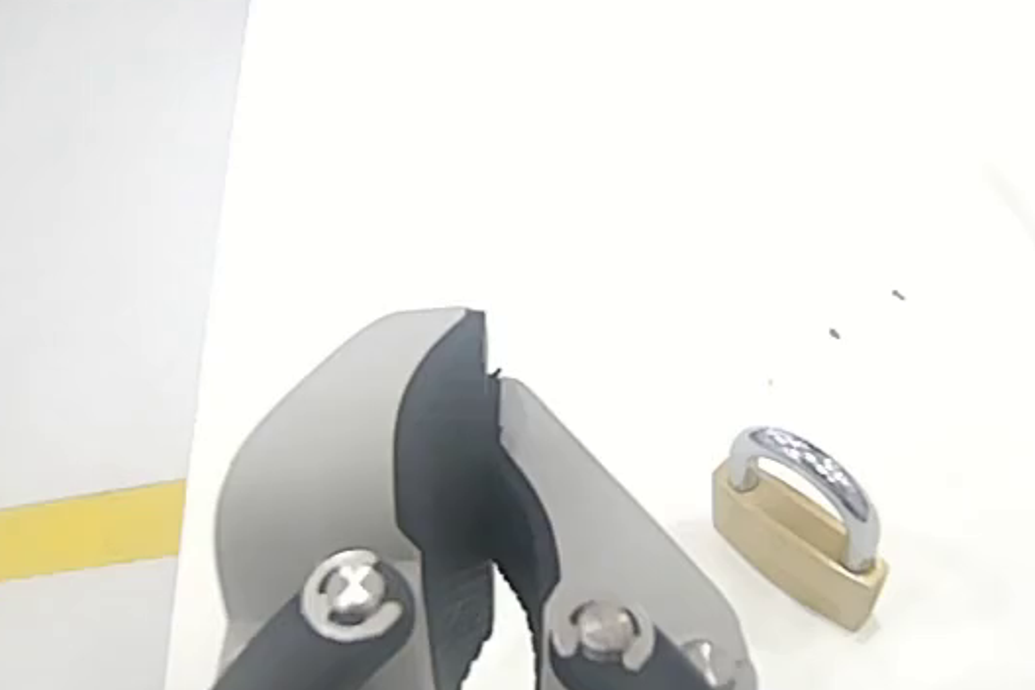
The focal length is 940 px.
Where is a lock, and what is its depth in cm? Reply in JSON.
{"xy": [800, 534], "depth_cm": 21.6}
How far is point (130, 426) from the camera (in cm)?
121.2
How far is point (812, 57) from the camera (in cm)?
33.4
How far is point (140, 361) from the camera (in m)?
1.267
